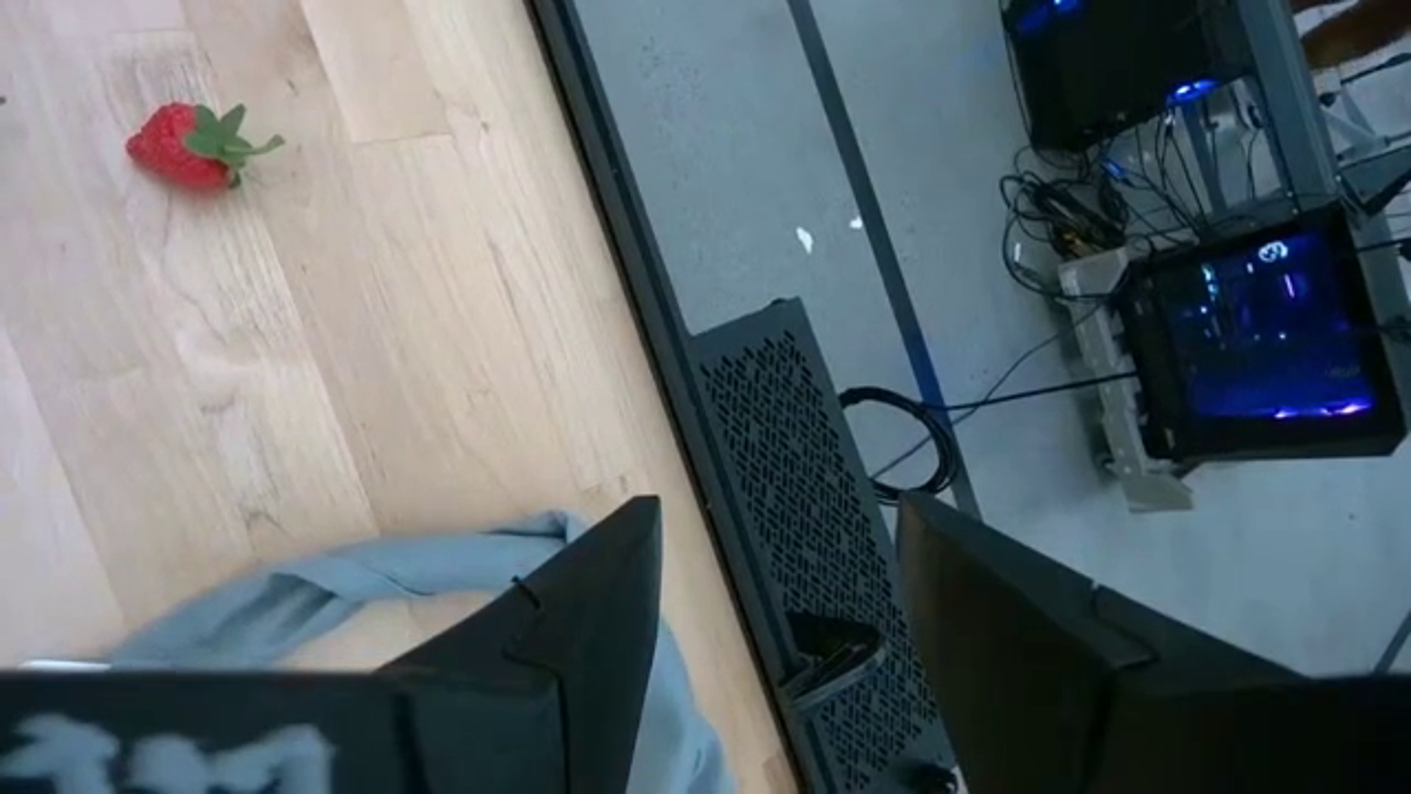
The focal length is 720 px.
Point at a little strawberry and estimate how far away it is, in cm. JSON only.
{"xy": [188, 144], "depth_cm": 27.9}
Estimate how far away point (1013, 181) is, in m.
2.094
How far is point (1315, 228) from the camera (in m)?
1.648
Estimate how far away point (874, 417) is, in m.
1.664
